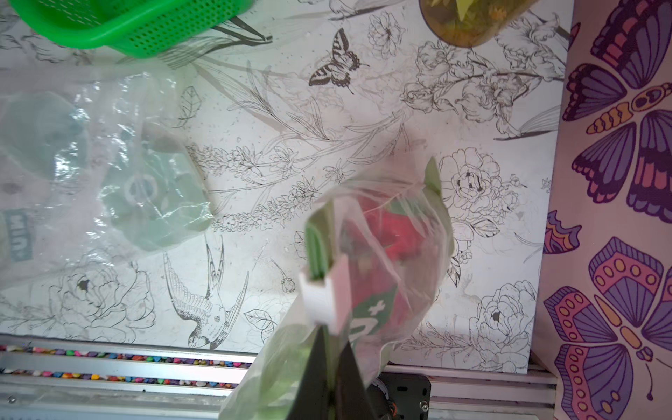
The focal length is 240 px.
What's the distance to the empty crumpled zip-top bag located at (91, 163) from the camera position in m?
0.326
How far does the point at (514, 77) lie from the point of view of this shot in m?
0.367
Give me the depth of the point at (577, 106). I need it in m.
0.387
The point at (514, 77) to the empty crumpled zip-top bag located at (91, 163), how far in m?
0.634
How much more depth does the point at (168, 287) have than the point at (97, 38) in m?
0.105
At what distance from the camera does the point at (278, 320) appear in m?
0.348
